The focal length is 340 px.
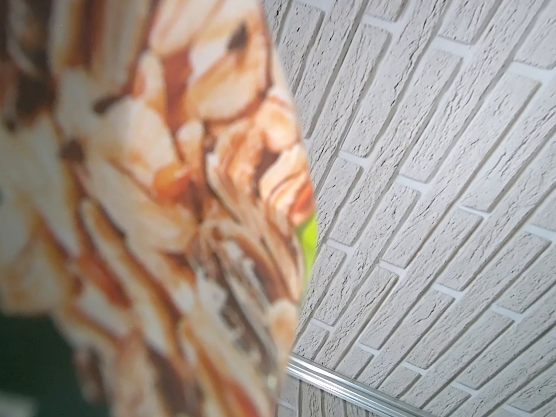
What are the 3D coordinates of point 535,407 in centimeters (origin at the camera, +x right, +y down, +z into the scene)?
(47.5, 35.7, 77.9)

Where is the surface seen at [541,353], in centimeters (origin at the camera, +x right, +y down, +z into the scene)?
(44.5, 24.0, 71.9)

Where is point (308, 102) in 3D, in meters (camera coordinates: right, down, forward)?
(0.038, -0.148, 0.535)

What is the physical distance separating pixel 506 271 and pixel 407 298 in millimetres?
147

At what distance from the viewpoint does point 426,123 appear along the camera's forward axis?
21.69 inches

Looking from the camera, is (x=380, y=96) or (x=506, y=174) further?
(x=506, y=174)

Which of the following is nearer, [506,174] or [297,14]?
[297,14]

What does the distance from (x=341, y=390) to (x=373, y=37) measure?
64.0 centimetres

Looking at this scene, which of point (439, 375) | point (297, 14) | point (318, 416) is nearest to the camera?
point (297, 14)

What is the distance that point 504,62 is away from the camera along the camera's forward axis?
20.39 inches

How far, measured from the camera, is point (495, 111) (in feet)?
1.785

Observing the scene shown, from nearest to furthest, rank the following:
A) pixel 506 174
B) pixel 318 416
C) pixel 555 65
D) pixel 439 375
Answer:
pixel 555 65
pixel 506 174
pixel 318 416
pixel 439 375

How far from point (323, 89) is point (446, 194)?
245 mm

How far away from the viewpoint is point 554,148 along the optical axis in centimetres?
56.6

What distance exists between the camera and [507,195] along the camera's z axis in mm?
594

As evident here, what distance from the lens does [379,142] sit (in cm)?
56.3

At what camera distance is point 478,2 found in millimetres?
489

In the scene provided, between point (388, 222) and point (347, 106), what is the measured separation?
0.194 m

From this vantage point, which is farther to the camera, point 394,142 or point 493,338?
point 493,338

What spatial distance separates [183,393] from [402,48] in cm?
53.6

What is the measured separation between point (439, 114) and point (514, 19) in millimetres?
119

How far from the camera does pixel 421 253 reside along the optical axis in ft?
2.093

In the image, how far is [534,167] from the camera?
57.7 centimetres
